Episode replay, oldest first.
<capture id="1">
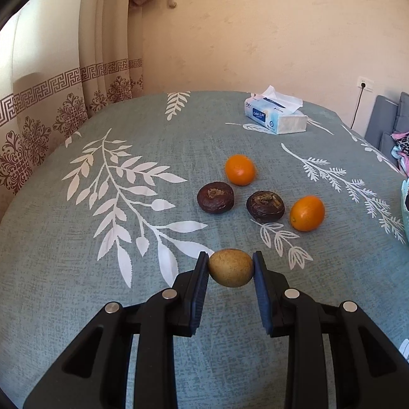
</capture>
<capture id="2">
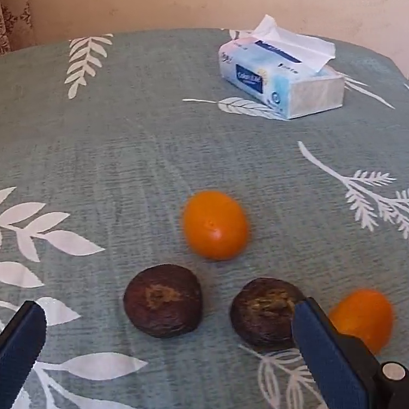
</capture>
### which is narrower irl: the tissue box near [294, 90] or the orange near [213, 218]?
the orange

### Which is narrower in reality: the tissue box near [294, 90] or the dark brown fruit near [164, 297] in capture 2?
the dark brown fruit

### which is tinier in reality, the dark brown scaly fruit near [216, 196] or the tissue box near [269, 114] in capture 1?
the dark brown scaly fruit

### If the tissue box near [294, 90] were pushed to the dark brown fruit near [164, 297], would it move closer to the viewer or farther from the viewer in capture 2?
closer

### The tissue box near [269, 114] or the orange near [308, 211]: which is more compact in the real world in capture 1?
the orange

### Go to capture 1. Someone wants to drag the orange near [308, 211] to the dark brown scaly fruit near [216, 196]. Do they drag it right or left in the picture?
left

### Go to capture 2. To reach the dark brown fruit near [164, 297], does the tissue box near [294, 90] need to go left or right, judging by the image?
left

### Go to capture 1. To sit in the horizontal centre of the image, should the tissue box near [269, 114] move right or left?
left

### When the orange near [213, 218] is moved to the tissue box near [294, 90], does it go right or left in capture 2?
right

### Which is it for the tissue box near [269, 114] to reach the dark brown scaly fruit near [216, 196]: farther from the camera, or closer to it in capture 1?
closer

